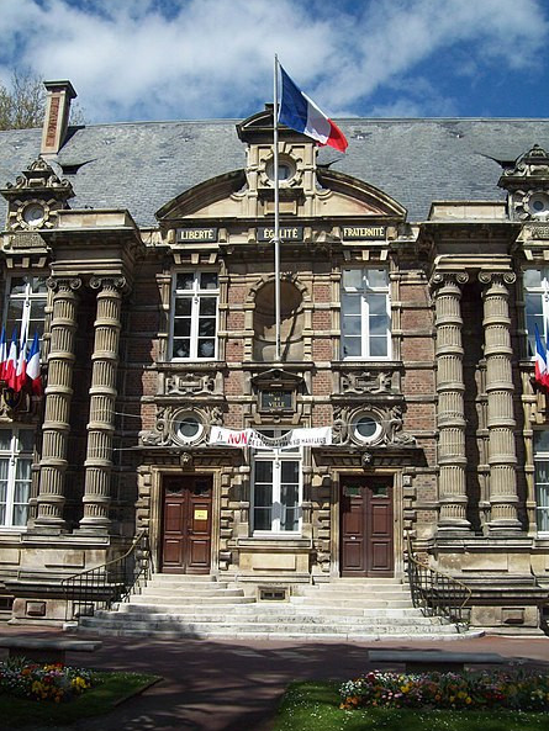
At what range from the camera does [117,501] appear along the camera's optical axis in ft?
62.4

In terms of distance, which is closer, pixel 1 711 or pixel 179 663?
pixel 1 711

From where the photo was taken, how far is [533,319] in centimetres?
1944

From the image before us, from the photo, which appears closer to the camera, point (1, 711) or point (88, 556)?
point (1, 711)

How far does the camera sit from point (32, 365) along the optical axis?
19.3m

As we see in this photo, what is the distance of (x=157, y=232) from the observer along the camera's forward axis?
20.6 meters

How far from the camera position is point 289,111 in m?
19.6

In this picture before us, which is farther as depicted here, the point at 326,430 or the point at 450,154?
the point at 450,154

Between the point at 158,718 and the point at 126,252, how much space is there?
13024 mm

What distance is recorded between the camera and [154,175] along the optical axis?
2309 centimetres

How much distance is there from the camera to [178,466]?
1918cm

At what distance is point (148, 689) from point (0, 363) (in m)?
11.3

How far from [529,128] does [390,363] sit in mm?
9830

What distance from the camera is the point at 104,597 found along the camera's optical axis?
1701cm

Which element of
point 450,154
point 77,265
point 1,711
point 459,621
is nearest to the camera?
point 1,711

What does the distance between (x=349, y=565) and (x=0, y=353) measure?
9.24m

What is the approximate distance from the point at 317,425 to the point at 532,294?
583cm

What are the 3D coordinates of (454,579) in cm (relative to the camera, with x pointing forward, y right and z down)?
(1669, 354, 422)

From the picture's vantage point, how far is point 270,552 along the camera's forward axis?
18.3 metres

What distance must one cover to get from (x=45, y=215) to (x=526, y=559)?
1367cm

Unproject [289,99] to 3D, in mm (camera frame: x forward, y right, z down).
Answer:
(19685, 343, -6166)

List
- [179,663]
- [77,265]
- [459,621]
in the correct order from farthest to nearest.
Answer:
1. [77,265]
2. [459,621]
3. [179,663]

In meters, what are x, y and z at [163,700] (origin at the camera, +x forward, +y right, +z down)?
(9.27, -1.21, 3.66)
